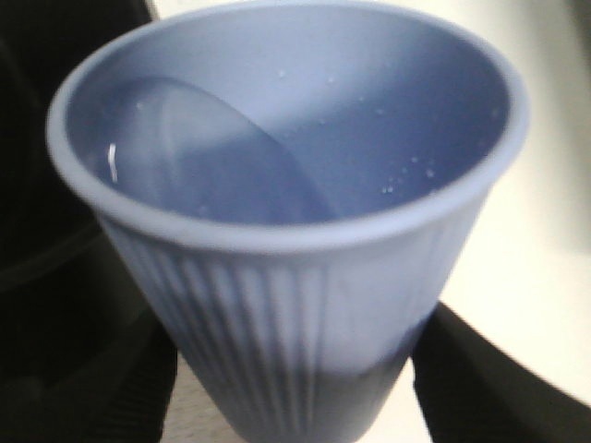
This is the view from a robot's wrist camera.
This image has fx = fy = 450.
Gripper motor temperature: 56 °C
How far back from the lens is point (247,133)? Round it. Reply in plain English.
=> I'd say 5in.
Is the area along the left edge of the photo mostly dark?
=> Yes, the left edge is mostly dark.
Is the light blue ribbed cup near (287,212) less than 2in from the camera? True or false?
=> False
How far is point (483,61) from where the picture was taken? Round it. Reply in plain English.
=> Around 3in.
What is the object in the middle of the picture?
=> It is a blue plastic cup with ribbed sides.
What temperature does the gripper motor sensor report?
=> The gripper motor sensor reports 56 °C.
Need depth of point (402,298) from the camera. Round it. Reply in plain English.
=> About 3in from the camera.
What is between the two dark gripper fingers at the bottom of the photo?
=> Cup
